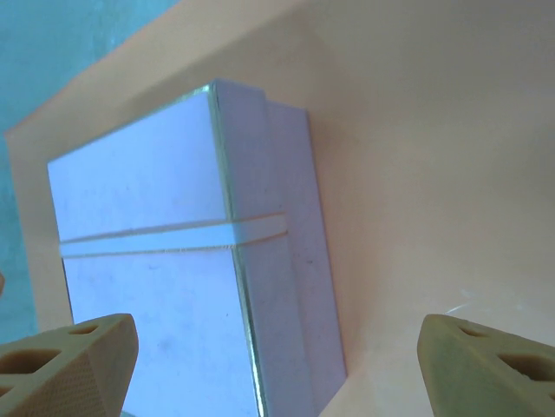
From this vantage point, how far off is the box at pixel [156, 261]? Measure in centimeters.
15.3 centimeters

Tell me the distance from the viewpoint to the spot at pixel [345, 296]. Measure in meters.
0.178 meters

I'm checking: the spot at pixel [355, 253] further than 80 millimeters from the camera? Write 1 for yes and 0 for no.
1

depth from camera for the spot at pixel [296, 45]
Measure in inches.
7.0 inches

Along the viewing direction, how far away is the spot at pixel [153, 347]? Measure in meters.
0.162 meters

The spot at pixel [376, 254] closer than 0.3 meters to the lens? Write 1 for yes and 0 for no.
1

